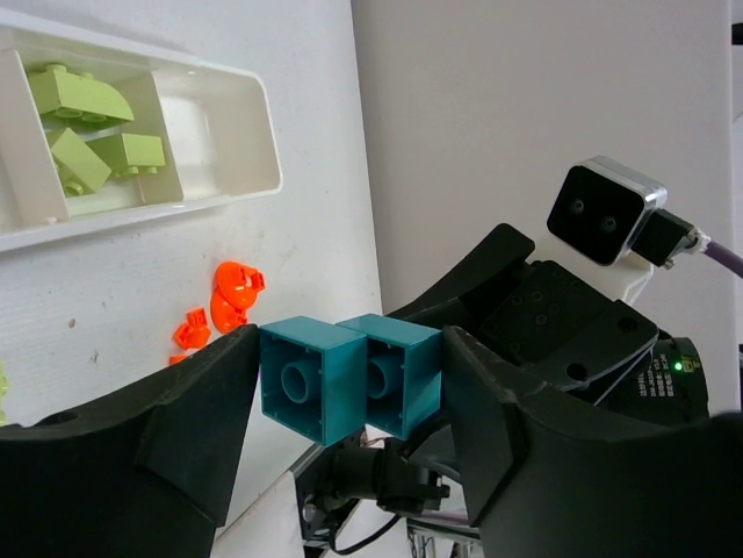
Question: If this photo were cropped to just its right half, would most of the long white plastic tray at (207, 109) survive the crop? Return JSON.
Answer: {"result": "no"}

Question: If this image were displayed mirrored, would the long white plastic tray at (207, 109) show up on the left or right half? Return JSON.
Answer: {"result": "right"}

